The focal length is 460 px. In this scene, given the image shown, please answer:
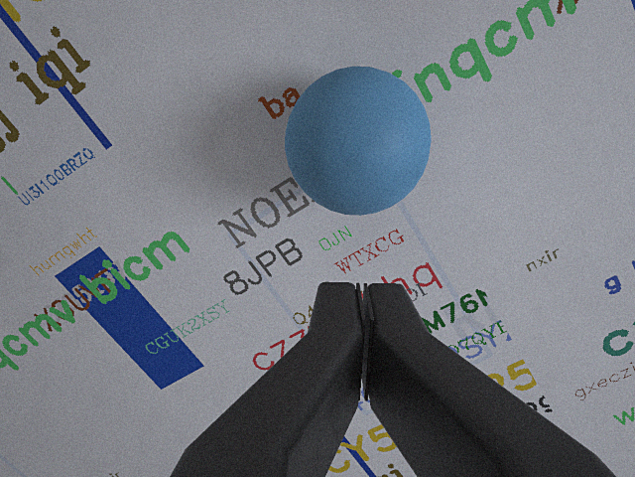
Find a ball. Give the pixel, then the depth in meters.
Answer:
[357,140], 0.181 meters

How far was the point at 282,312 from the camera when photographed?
288mm

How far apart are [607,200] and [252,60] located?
20.7 cm

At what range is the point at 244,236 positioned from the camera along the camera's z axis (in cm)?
26.9

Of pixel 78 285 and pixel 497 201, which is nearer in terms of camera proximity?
pixel 497 201

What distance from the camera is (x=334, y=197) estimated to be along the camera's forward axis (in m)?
0.197

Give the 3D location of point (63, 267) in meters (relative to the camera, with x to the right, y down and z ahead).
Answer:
(-0.153, 0.018, 0.279)

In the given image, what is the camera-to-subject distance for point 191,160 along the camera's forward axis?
0.253m

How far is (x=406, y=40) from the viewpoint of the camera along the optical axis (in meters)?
0.228

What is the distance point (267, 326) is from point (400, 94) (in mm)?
168

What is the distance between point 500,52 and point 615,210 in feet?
0.367

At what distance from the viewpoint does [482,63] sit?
231 mm

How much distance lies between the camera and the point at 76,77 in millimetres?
238

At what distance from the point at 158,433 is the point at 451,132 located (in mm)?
280

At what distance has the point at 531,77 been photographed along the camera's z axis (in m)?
0.233

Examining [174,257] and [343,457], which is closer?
[174,257]

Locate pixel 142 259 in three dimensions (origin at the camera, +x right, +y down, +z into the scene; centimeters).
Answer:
(-10.5, 1.3, 27.6)

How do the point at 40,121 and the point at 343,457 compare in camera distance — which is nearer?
the point at 40,121
